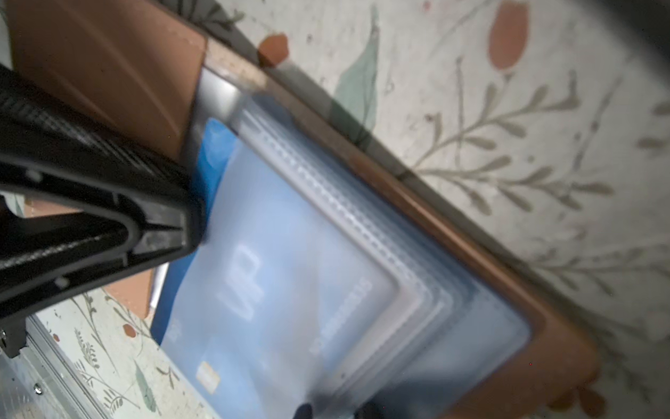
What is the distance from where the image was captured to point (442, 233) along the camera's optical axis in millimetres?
72

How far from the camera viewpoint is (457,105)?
6.6 cm

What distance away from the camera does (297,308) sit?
3.45 inches

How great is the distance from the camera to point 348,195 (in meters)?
0.074

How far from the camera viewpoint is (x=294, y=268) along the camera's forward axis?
0.084 metres

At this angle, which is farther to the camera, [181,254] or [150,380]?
[150,380]

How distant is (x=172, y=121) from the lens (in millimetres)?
93

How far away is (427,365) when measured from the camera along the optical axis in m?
0.078

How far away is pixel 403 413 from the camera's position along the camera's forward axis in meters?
0.084

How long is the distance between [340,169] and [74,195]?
2.25 inches

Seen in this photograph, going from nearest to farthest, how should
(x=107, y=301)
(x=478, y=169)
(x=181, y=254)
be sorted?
(x=478, y=169)
(x=181, y=254)
(x=107, y=301)

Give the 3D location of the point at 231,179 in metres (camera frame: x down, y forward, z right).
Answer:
(-0.007, 0.087, -0.025)

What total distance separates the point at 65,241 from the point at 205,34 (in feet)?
0.197

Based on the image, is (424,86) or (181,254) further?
(181,254)

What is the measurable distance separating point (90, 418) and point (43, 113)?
244 millimetres

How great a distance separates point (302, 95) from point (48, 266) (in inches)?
2.79

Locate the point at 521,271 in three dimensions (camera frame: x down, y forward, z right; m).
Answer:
(0.011, 0.068, 0.036)

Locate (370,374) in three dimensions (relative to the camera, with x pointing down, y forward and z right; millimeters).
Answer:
(37, 84, 8)

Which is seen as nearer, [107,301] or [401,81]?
[401,81]

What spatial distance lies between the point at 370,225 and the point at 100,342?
0.621 feet

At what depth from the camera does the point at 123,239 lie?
8.7 cm

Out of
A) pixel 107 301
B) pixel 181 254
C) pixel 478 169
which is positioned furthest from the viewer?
pixel 107 301

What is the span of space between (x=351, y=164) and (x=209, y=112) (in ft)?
0.127
